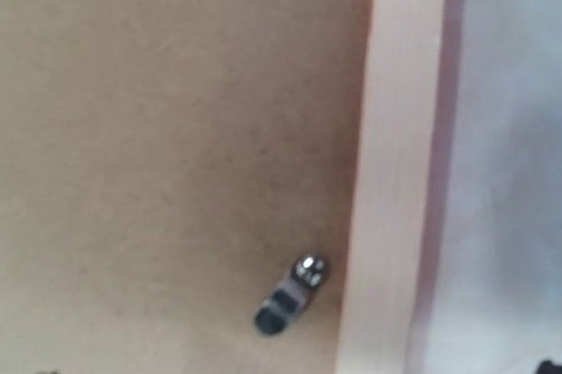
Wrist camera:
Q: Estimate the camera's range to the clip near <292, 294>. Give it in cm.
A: 12.5cm
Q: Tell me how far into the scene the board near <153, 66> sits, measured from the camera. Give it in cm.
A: 13.6cm
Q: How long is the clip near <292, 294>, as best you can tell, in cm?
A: 2.3cm
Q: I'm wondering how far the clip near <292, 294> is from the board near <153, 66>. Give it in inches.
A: 2.5in
